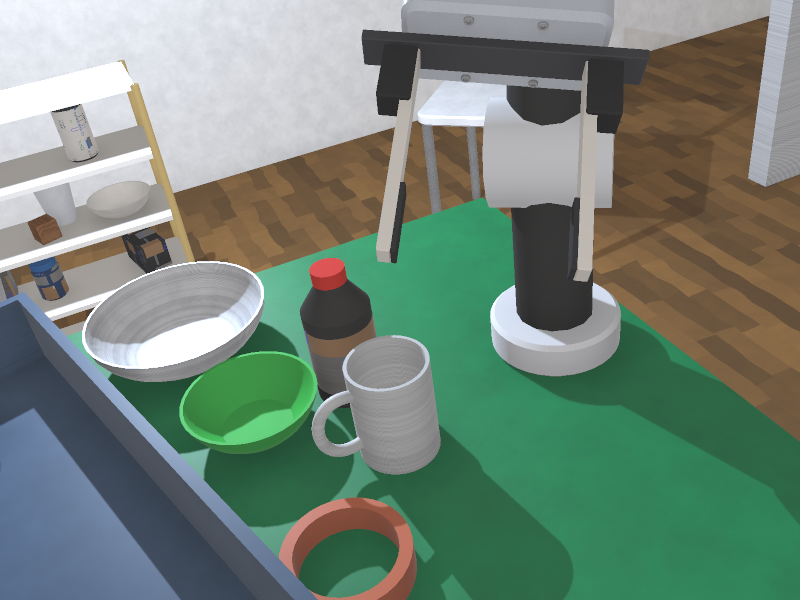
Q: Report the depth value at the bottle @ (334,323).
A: 66.6 cm
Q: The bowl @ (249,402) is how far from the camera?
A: 73.4 cm
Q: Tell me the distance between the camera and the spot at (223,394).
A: 73.0 cm
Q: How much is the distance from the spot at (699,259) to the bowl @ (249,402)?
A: 180.6 cm
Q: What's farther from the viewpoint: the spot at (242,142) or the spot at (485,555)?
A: The spot at (242,142)
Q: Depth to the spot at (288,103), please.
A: 306.1 cm
